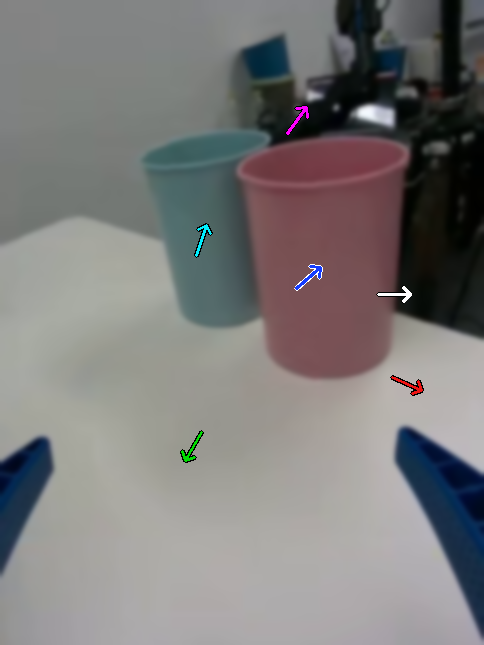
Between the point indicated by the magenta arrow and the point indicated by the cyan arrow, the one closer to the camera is the point indicated by the cyan arrow.
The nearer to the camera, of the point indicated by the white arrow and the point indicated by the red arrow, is the point indicated by the red arrow.
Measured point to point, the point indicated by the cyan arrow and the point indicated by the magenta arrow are 0.34 m apart.
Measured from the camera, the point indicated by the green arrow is 0.44 m away.
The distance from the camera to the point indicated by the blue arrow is 0.43 m.
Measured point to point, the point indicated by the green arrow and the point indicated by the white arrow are 0.58 m apart.
